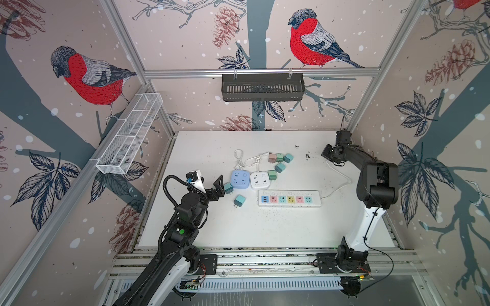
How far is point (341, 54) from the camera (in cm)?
90.4
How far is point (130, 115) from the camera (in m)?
0.81
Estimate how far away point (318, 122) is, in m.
1.22
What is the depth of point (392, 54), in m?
0.86
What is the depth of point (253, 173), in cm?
100.0
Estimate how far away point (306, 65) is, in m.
0.95
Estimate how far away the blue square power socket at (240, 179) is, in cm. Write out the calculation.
True size ≈ 10.3 cm
Edge pixels: (230, 179), (249, 179)
Size in pixels = 249 - 230 = 19 px
Focal length ≈ 190 px
Depth = focal length × true size / size in pixels = 190 × 10.3 / 19 = 103.0 cm
